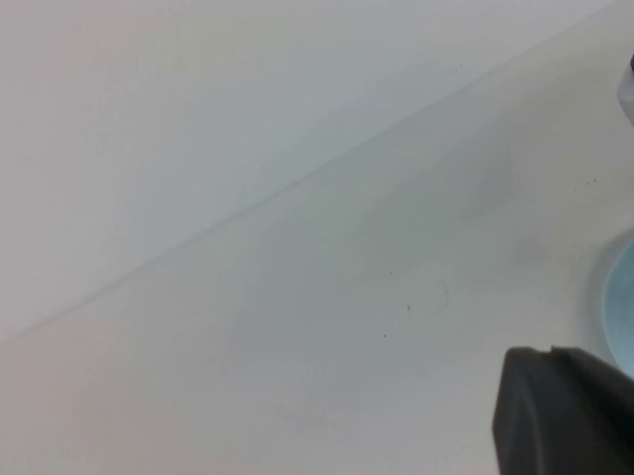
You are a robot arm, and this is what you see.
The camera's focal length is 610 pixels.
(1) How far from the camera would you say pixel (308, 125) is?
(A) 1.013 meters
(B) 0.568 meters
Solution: B
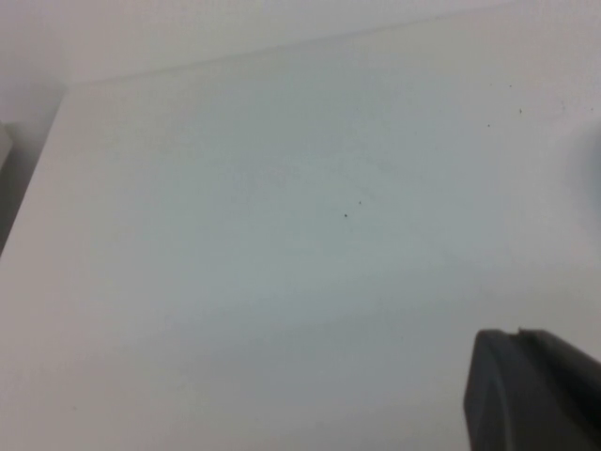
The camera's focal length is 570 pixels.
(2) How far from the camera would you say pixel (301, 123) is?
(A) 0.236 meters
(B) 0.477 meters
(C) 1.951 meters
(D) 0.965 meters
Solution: B
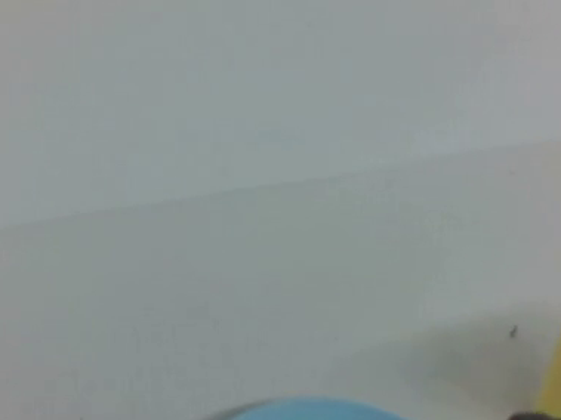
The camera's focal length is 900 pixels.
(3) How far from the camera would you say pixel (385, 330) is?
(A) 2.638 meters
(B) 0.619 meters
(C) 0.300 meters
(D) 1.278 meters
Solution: B
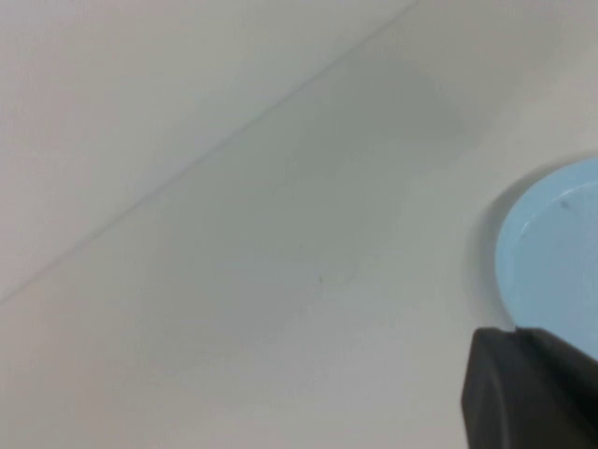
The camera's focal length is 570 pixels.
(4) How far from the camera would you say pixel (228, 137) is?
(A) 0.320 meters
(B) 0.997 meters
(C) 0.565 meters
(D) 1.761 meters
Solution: C
